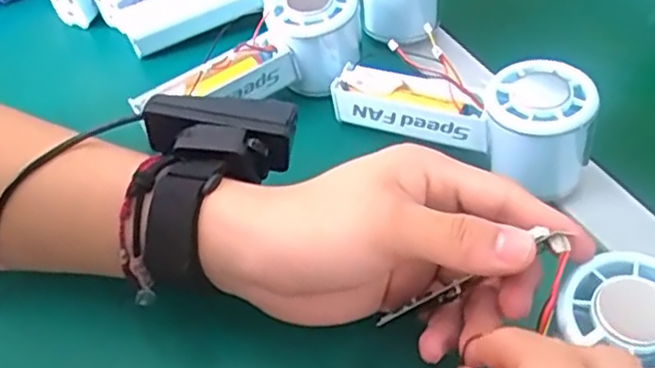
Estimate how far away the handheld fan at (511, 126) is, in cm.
39.3
